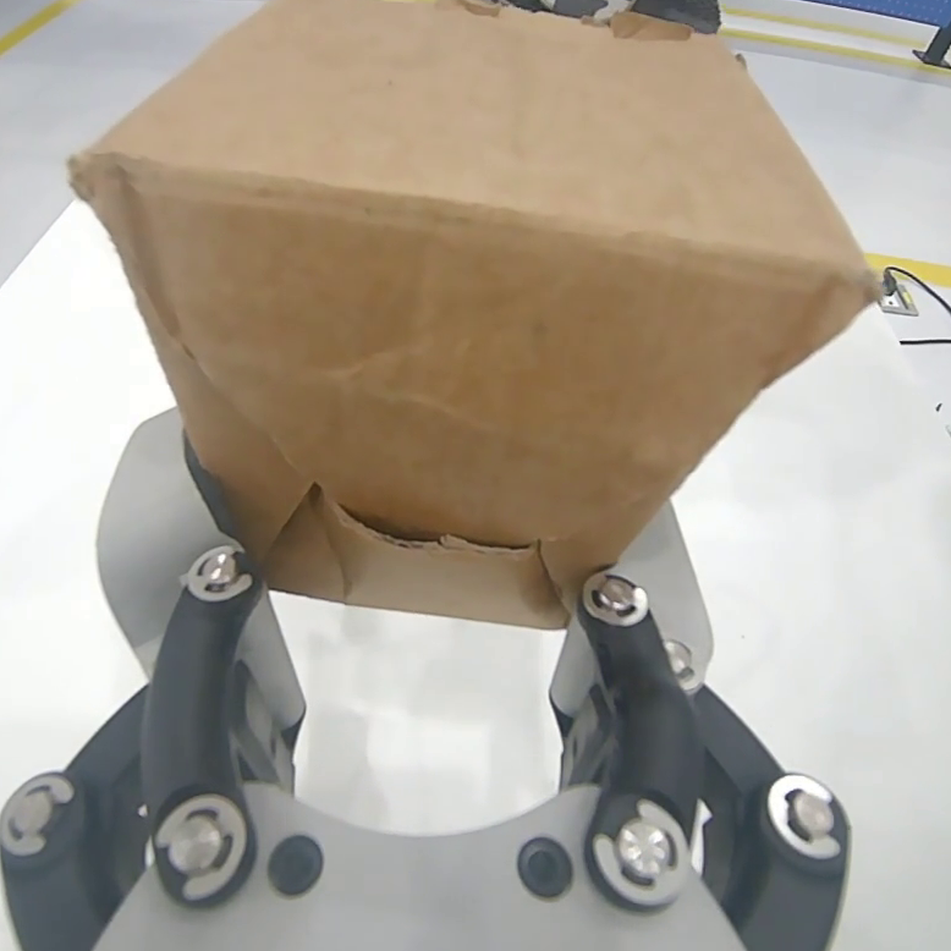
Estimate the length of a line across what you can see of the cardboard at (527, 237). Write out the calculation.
True size ≈ 9.5 cm
Endpoints: (201, 458), (754, 85)
Apparent size = √((754 − 201)² + (458 − 85)²) = 667 px
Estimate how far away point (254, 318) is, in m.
0.06
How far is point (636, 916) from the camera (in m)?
0.05
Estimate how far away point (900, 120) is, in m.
1.99
